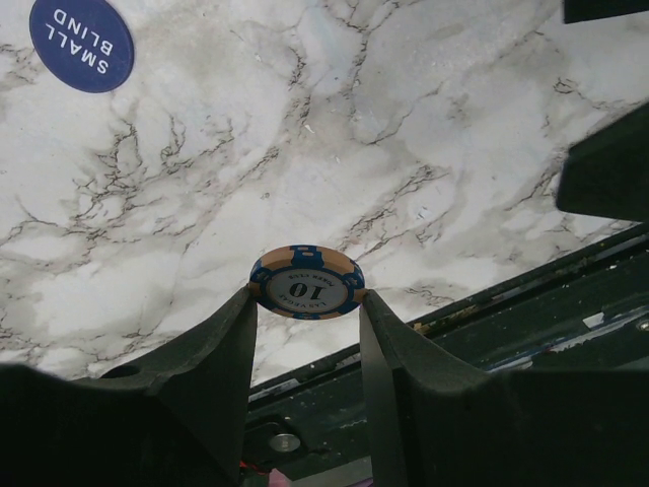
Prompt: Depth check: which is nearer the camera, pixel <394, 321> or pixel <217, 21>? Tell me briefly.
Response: pixel <394, 321>

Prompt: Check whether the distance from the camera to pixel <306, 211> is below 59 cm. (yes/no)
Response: Yes.

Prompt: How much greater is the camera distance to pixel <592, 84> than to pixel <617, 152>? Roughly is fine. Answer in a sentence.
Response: Depth difference is 16 cm.

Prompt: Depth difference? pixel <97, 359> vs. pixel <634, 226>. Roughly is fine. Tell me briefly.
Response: Estimated 4 cm.

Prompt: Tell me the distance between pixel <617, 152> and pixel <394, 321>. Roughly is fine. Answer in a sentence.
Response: It's about 6 cm.

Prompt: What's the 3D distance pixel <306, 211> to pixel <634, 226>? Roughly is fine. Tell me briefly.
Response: Looks like 23 cm.

